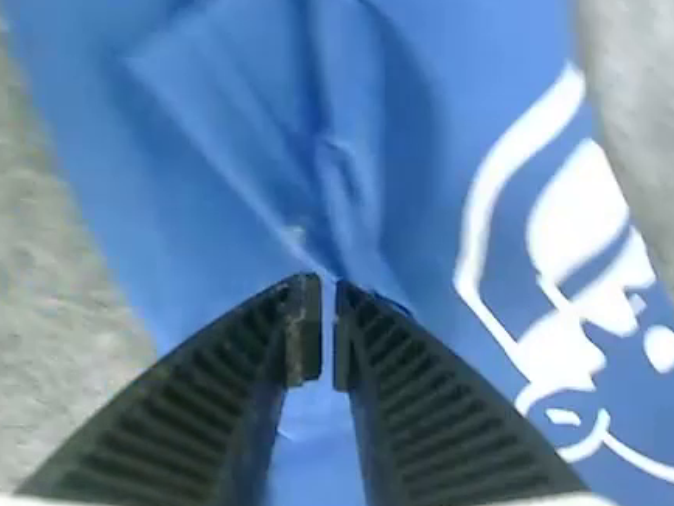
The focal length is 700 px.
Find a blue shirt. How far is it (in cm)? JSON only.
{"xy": [295, 53], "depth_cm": 15.4}
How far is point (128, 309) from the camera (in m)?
0.18
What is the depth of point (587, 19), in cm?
16.6
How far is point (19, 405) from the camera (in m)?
0.19
